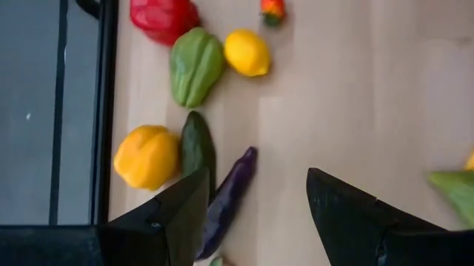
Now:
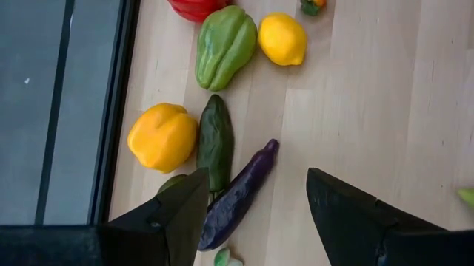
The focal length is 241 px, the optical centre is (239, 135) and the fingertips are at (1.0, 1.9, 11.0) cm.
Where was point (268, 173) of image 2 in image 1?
[250, 178]
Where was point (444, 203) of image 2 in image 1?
[417, 188]
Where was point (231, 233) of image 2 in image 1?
[221, 241]
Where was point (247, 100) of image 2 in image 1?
[223, 113]
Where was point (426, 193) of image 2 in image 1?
[400, 180]
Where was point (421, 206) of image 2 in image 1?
[396, 193]
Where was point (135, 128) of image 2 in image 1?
[120, 152]
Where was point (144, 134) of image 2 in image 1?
[128, 156]
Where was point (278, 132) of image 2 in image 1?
[255, 139]
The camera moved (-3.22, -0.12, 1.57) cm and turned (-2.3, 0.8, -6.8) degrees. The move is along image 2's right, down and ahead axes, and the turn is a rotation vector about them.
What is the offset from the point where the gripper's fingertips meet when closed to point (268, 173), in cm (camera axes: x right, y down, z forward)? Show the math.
Same point in image 1: (250, 178)
Lens distortion: small
With the camera's turn undone = (250, 178) rotated by (2.3, -0.8, 6.8) degrees = (242, 169)
Shift in x = 242 − 268 = -26 px
Pixels from centre = 242 − 239 = 3 px
Depth = (focal length × move right − pixels from centre × move ahead) ÷ shift = (241 × (-3.22) − 3 × 1.57) ÷ (-26) = (-776.02 − 4.71) ÷ (-26) = -780.73 ÷ (-26) = 30.0 cm
Right of the camera = (x − centre x) × depth ÷ focal length = (268 − 239) × 30.0 ÷ 241 = 3.6 cm
Down from the camera = (y − centre y) × depth ÷ focal length = (173 − 135) × 30.0 ÷ 241 = 4.7 cm
From the fingertips = (right, down, depth) − fingertips = (3.6, 4.7, 30.0) − (1.0, 1.9, 11.0) = (2.6, 2.8, 19.0) cm
Is that point where the fingertips would close? no
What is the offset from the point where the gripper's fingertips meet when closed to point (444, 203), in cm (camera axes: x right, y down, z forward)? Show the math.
Same point in image 1: (417, 188)
Lens distortion: small
With the camera's turn undone = (417, 188) rotated by (2.3, -0.8, 6.8) degrees = (403, 198)
Shift in x = 403 − 444 = -41 px
Pixels from centre = 403 − 239 = 164 px
Depth = (focal length × move right − pixels from centre × move ahead) ÷ shift = (241 × (-3.22) − 164 × 1.57) ÷ (-41) = (-776.02 − 257.48) ÷ (-41) = -1033.5 ÷ (-41) = 25.2 cm
Right of the camera ≈ 21.8 cm
Down from the camera ≈ 7.2 cm
From the fingertips = (right, down, depth) − fingertips = (21.8, 7.2, 25.2) − (1.0, 1.9, 11.0) = (20.8, 5.3, 14.2) cm
Is that point where the fingertips would close? no
